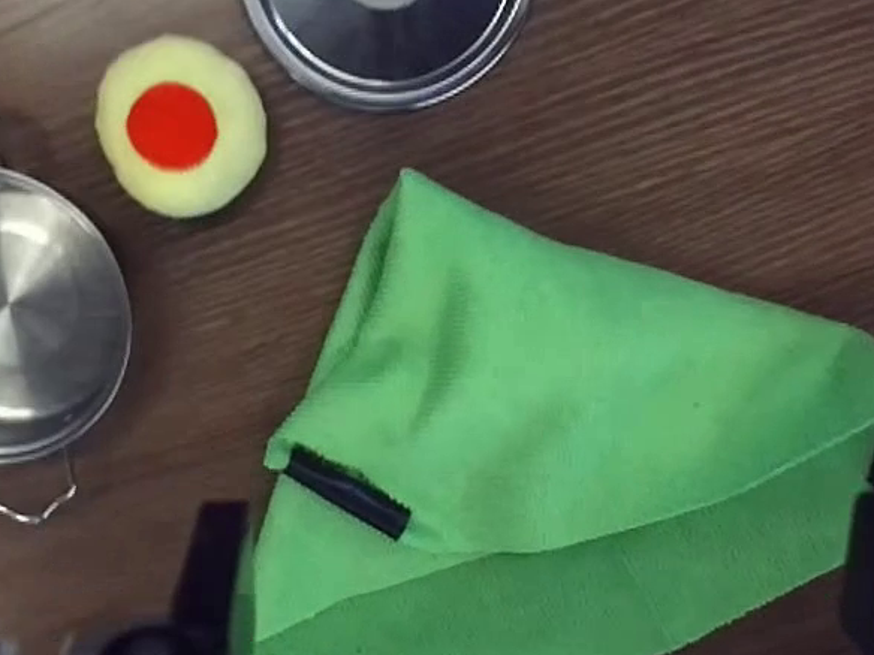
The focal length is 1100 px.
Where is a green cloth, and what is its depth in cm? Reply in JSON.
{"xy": [609, 414], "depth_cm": 35.9}
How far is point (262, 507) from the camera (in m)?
0.405
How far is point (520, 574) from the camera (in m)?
0.397
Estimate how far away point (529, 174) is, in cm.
36.7
